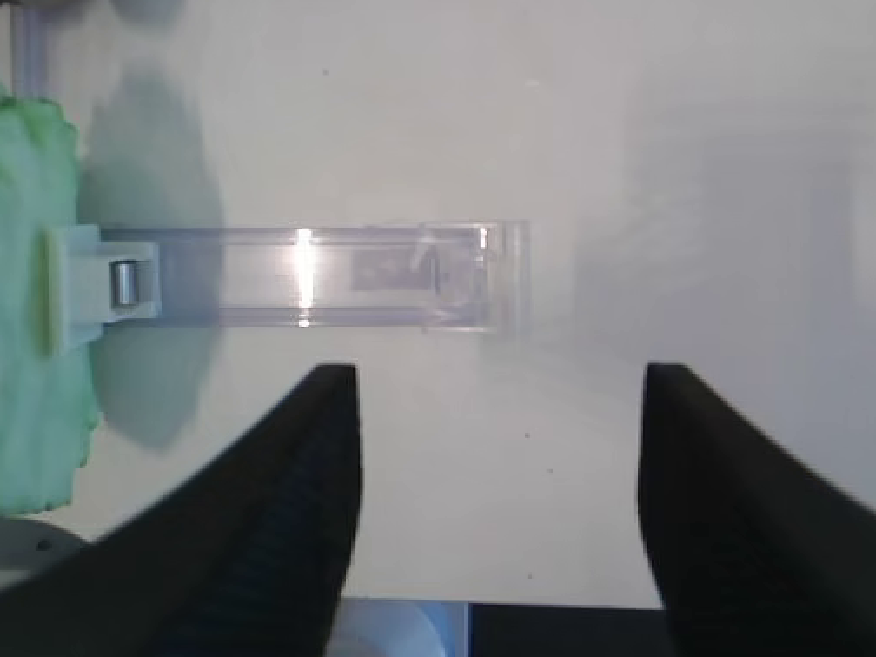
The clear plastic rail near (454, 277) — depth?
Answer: 296 mm
